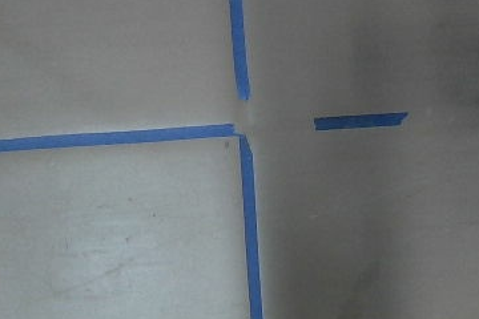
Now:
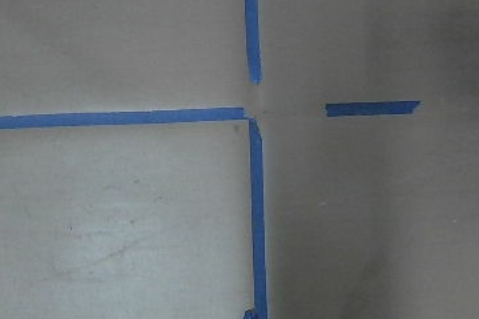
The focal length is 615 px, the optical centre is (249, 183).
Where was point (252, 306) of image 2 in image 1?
[248, 318]
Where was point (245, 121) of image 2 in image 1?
[235, 137]
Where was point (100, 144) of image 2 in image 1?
[93, 164]
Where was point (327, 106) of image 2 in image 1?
[316, 121]
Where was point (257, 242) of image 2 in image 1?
[251, 256]
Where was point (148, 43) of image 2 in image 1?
[137, 63]
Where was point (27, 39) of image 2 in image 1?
[18, 63]
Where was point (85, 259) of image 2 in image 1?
[82, 278]
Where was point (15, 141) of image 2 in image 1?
[9, 164]
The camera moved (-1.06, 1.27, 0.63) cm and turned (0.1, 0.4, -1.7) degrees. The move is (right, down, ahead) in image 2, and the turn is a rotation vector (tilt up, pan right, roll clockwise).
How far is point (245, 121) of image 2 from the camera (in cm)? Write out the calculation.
Match in image 1: (235, 137)
Lens distortion: small
Corrected for the turn = (235, 137) rotated by (-0.1, -0.4, 1.7) degrees = (232, 138)
Shift in y = 138 - 121 = 17 px
Pixels from centre = 138 - 183 = -45 px
Depth = (focal length * move down - pixels from centre * move ahead) / shift = (615 * 1.27 - (-45) * 0.63) / 17 = (781.05 - (-28.35)) / 17 = 809.4 / 17 = 47.6 cm
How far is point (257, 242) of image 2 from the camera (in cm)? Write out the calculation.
Match in image 1: (251, 256)
Lens distortion: small
Corrected for the turn = (251, 256) rotated by (-0.1, -0.4, 1.7) degrees = (245, 257)
Shift in y = 257 - 242 = 15 px
Pixels from centre = 257 - 183 = 74 px
Depth = (focal length * move down - pixels from centre * move ahead) / shift = (615 * 1.27 - 74 * 0.63) / 15 = (781.05 - 46.62) / 15 = 734.43 / 15 = 49.0 cm
